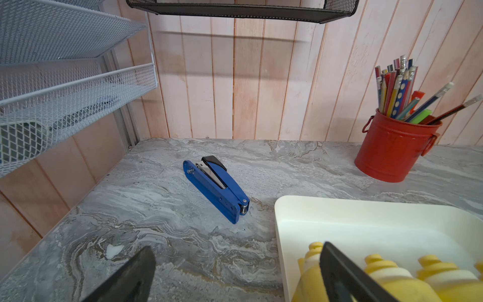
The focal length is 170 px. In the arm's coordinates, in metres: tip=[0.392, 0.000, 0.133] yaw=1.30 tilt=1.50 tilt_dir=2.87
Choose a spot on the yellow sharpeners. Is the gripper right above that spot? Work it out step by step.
Yellow sharpeners: at (378, 261)
Going straight down, the gripper lands: below the image
Error right in the image ~ 0.120 m
Error up in the image ~ 0.024 m
Image right, in the arm's axes = (cos(yaw), sin(yaw)) = (cos(1.30), sin(1.30)) = (0.267, 0.964)
Image up, in the arm's axes = (-sin(yaw), cos(yaw)) = (-0.964, 0.267)
Move = error right * image right + error up * image up = 0.120 * (0.267, 0.964) + 0.024 * (-0.964, 0.267) = (0.009, 0.122) m
Goal = tip + move = (0.392, 0.000) + (0.009, 0.122) = (0.401, 0.122) m
Length of the move = sqrt(0.009**2 + 0.122**2) = 0.122 m
Lined up (within 0.02 m)? 0.122 >= 0.02, so no
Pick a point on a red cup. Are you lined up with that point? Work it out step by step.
Red cup: at (392, 154)
Going straight down, the gripper lands: below the image
Error right in the image ~ 0.289 m
Error up in the image ~ 0.214 m
Image right, in the arm's axes = (cos(yaw), sin(yaw)) = (cos(1.30), sin(1.30)) = (0.267, 0.964)
Image up, in the arm's axes = (-sin(yaw), cos(yaw)) = (-0.964, 0.267)
Move = error right * image right + error up * image up = 0.289 * (0.267, 0.964) + 0.214 * (-0.964, 0.267) = (-0.129, 0.336) m
Goal = tip + move = (0.392, 0.000) + (-0.129, 0.336) = (0.263, 0.336) m
Length of the move = sqrt((-0.129)**2 + 0.336**2) = 0.360 m
Lined up (within 0.02 m)? 0.360 >= 0.02, so no
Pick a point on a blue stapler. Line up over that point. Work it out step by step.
Blue stapler: at (215, 191)
Going straight down, the gripper lands: below the image
Error right in the image ~ -0.032 m
Error up in the image ~ 0.143 m
Image right, in the arm's axes = (cos(yaw), sin(yaw)) = (cos(1.30), sin(1.30)) = (0.267, 0.964)
Image up, in the arm's axes = (-sin(yaw), cos(yaw)) = (-0.964, 0.267)
Move = error right * image right + error up * image up = -0.032 * (0.267, 0.964) + 0.143 * (-0.964, 0.267) = (-0.146, 0.007) m
Goal = tip + move = (0.392, 0.000) + (-0.146, 0.007) = (0.246, 0.007) m
Length of the move = sqrt((-0.146)**2 + 0.007**2) = 0.146 m
Lined up to begin with (within 0.02 m)? 0.146 >= 0.02, so no
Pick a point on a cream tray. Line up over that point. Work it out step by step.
Cream tray: at (340, 216)
Going straight down, the gripper lands: below the image
Error right in the image ~ 0.151 m
Error up in the image ~ 0.114 m
Image right, in the arm's axes = (cos(yaw), sin(yaw)) = (cos(1.30), sin(1.30)) = (0.267, 0.964)
Image up, in the arm's axes = (-sin(yaw), cos(yaw)) = (-0.964, 0.267)
Move = error right * image right + error up * image up = 0.151 * (0.267, 0.964) + 0.114 * (-0.964, 0.267) = (-0.070, 0.176) m
Goal = tip + move = (0.392, 0.000) + (-0.070, 0.176) = (0.322, 0.176) m
Length of the move = sqrt((-0.070)**2 + 0.176**2) = 0.189 m
Lined up to begin with (within 0.02 m)? 0.189 >= 0.02, so no
